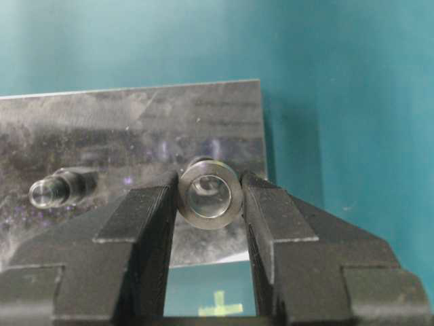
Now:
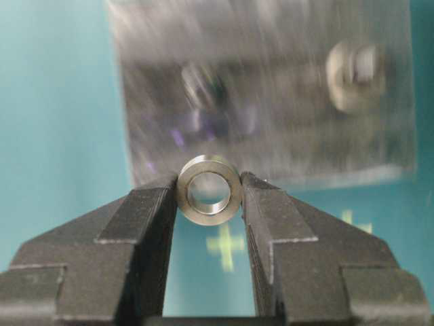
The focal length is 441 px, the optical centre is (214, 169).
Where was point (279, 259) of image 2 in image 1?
on the gripper
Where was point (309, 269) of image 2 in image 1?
on the gripper
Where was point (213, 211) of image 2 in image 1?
moved
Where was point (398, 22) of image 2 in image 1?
[253, 106]
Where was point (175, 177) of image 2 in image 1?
on the gripper
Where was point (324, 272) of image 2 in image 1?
on the gripper
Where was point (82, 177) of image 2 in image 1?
out of view
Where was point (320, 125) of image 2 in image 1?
hidden
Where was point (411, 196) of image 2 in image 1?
hidden
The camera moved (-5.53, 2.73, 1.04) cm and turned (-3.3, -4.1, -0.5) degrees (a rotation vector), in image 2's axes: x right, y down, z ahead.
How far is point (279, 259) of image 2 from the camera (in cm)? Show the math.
Match in image 1: it moves with the camera, so can't triangulate
Depth by eye ≈ 9.2 cm
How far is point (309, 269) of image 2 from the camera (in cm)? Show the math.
Match in image 1: it moves with the camera, so can't triangulate
Depth by eye ≈ 8.0 cm
